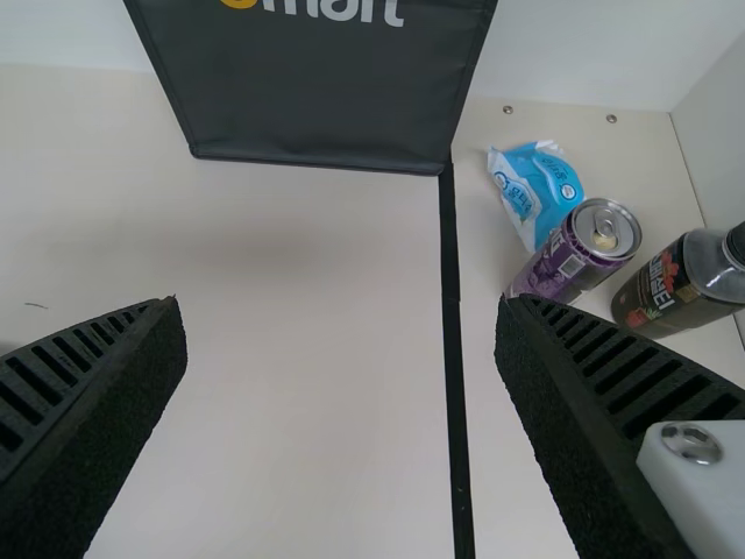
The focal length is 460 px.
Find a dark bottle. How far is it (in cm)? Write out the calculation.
Position in the image: (671, 285)
Edge pixels: (671, 244), (694, 327)
Size in pixels = √((694 − 671)² + (327 − 244)²) = 86 px
Real size ≈ 7.8 cm
Depth = focal length × real size ÷ size in pixels = 460 × 7.8 ÷ 86 = 41.7 cm
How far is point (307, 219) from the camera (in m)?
0.499
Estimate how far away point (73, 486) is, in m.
0.070
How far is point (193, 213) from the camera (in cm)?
49.2
